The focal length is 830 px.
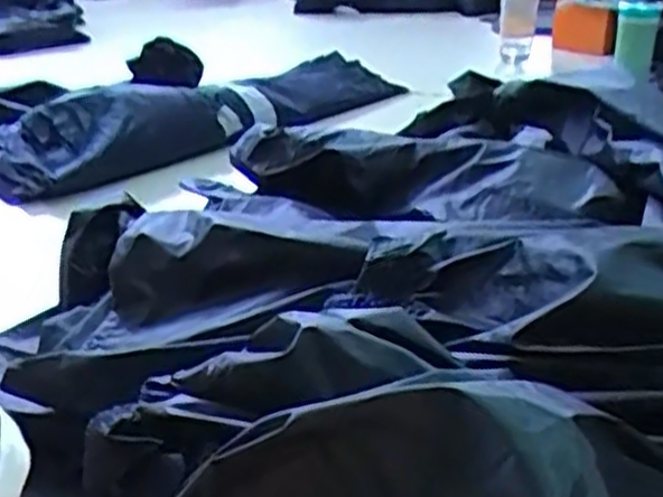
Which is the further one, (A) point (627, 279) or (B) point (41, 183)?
(B) point (41, 183)

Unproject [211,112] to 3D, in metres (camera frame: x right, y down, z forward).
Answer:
(-0.191, -0.216, 1.320)

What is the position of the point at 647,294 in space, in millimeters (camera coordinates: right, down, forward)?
(143, 21, 381)

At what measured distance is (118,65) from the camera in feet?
8.422

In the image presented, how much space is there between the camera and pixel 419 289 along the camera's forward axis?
488 mm

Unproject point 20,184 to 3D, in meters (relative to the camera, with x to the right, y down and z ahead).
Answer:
(-0.438, -0.091, 1.167)

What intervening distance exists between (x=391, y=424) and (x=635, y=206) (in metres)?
0.260

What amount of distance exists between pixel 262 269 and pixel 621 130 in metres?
0.258

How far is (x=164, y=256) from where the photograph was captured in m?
0.657

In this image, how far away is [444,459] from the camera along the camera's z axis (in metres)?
0.301

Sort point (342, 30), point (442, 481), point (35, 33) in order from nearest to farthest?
1. point (442, 481)
2. point (35, 33)
3. point (342, 30)

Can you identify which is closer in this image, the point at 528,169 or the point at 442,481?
the point at 442,481

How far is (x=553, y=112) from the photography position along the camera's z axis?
0.633m

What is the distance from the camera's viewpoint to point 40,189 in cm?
116.0

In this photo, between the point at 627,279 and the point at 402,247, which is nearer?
the point at 627,279

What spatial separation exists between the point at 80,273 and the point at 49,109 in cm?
58.0

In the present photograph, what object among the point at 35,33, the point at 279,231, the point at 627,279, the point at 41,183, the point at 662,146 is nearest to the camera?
the point at 627,279

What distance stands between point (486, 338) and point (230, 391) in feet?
0.430

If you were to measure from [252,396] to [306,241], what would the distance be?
205mm

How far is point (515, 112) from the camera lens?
70.0 cm

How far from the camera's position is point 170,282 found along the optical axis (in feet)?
2.136

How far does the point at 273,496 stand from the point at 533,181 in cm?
30.9

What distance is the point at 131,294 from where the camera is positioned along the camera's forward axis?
26.16 inches
